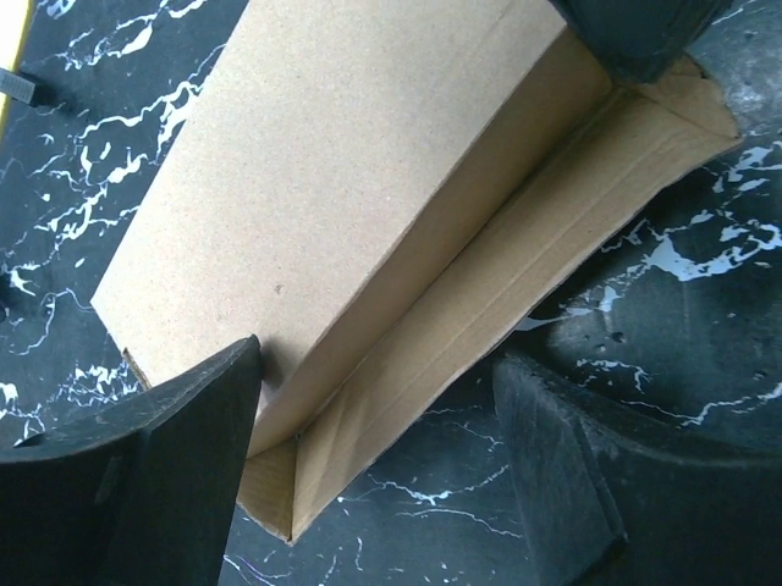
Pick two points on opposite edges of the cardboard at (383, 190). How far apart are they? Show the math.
True size ≈ 12.5 cm
Opposite edges: (237, 28), (509, 329)
Apparent size = √((509 − 237)² + (329 − 28)²) = 406 px
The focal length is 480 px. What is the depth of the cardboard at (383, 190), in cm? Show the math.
Depth = focal length × true size / apparent size = 480 × 12.5 / 406 = 14.8 cm
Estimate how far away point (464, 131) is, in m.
0.116
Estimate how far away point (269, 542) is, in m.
0.215
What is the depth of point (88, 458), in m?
0.063
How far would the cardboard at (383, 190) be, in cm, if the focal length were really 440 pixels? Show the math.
Depth = focal length × true size / apparent size = 440 × 12.5 / 406 = 13.5 cm
